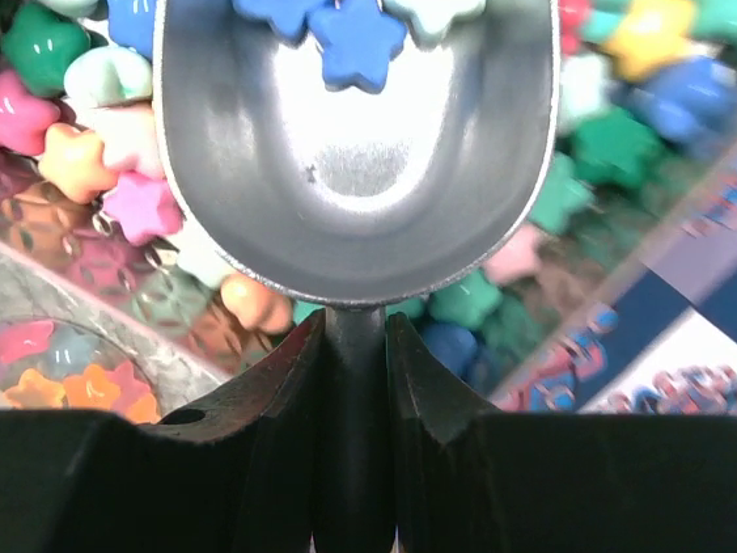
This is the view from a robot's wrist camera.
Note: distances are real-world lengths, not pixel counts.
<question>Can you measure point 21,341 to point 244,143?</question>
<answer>13.7 centimetres</answer>
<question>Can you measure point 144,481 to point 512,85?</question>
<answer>10.6 centimetres</answer>
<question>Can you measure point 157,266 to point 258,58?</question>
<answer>7.5 centimetres</answer>
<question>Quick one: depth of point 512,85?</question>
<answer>11.1 centimetres</answer>
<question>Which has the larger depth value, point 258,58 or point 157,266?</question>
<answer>point 157,266</answer>
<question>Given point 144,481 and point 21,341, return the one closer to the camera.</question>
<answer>point 144,481</answer>
